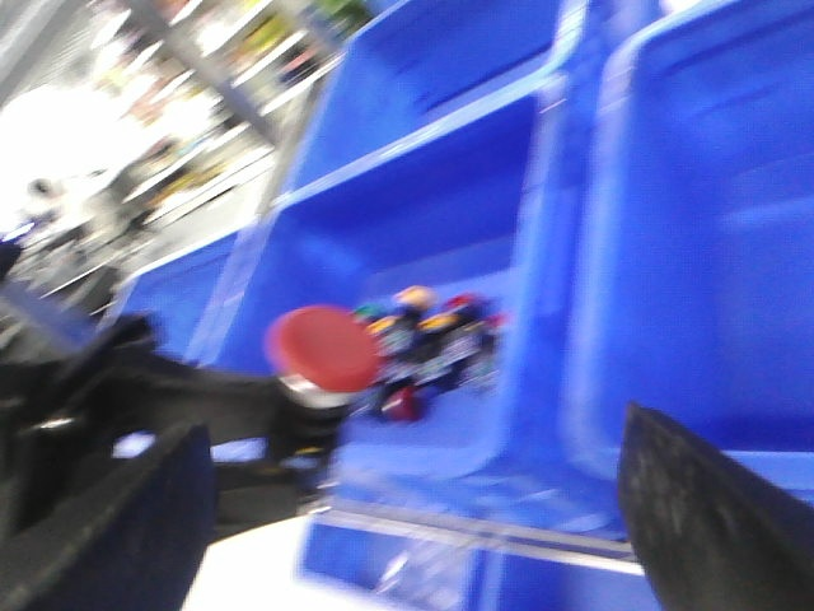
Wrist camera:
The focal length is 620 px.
Suppose the picture is shown in a mirror. Does the large deep blue plastic crate @ x=693, y=325 then appear on the left?
yes
If you covered the left half of this photo with your hand, would most of the large deep blue plastic crate @ x=693, y=325 still be visible?
yes
